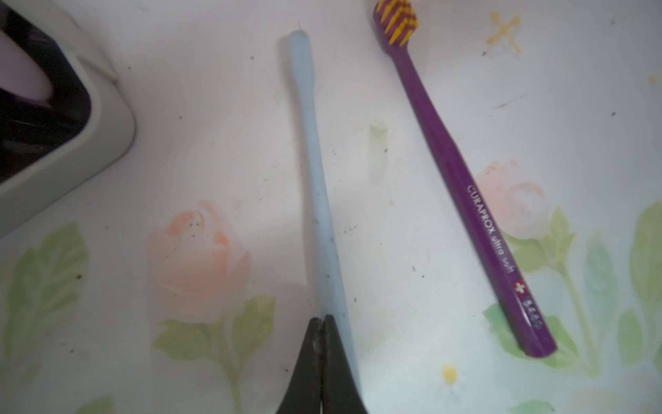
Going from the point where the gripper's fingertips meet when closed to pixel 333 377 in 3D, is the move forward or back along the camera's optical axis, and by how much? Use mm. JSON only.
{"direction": "back", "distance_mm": 30}

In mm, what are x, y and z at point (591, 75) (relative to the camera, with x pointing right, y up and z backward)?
(157, 68, -135)

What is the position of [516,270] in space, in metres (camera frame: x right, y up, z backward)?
(0.091, -0.031, -0.110)

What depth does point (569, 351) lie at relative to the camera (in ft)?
0.389

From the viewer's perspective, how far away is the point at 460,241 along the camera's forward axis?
0.119 metres

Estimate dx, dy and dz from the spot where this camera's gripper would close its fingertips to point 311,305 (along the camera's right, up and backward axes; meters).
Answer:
(-0.006, 0.004, -0.013)

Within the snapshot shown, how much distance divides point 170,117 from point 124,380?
111 mm

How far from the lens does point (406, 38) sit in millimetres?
114

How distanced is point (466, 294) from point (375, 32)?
5.37 inches

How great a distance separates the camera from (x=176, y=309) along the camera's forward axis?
0.103 meters

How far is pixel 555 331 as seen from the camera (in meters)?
0.119

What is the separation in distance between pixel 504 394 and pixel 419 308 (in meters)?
0.057

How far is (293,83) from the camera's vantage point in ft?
0.388

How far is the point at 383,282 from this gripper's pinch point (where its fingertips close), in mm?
36

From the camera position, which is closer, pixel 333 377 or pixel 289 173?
pixel 333 377

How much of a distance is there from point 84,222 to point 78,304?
0.033 m

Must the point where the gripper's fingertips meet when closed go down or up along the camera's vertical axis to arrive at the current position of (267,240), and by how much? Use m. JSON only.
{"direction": "up", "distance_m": 0.033}

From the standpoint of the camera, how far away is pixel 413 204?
0.118m

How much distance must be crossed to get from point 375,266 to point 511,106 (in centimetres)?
11.3

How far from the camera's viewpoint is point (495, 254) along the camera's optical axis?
111 millimetres

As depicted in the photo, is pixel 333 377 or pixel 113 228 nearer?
pixel 333 377

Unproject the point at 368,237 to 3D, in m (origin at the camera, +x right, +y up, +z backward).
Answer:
(0.022, -0.017, -0.114)

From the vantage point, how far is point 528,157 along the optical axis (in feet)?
0.416

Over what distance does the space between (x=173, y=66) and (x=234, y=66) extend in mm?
29

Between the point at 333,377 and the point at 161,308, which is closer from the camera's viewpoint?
the point at 333,377
